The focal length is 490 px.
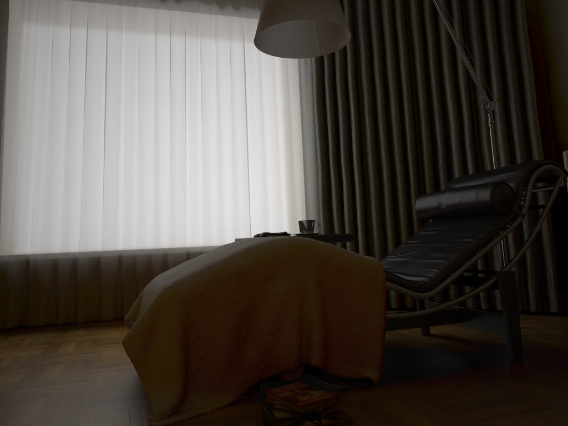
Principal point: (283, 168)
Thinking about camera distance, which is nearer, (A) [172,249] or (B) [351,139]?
(A) [172,249]

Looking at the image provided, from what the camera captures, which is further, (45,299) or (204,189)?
(204,189)

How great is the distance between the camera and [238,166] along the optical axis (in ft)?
11.7

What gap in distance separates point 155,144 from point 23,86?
906 millimetres

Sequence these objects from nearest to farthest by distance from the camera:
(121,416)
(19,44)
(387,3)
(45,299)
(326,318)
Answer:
(121,416) → (326,318) → (45,299) → (19,44) → (387,3)

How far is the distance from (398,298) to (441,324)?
1.14 meters

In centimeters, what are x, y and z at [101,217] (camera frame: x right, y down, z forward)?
(-122, 32, 326)

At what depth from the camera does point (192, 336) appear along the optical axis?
153 cm

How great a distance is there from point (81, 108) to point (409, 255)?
7.75 feet

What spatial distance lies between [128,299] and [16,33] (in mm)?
1913

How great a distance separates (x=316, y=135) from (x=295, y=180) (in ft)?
1.24

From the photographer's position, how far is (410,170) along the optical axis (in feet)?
11.0

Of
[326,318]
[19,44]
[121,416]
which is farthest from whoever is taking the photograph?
[19,44]

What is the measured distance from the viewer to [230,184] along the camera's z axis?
355 centimetres

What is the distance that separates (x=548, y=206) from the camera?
2.06 meters

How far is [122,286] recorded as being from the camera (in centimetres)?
323

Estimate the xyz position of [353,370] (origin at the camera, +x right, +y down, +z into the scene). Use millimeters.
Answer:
(232, 677, 1644)

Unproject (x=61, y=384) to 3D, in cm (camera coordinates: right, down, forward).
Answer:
(-83, 81, 184)

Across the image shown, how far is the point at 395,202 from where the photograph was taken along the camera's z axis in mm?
3419

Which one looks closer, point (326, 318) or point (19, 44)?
point (326, 318)

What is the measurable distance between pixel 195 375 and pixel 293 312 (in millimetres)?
358

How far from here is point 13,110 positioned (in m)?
3.17

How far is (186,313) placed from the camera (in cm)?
153
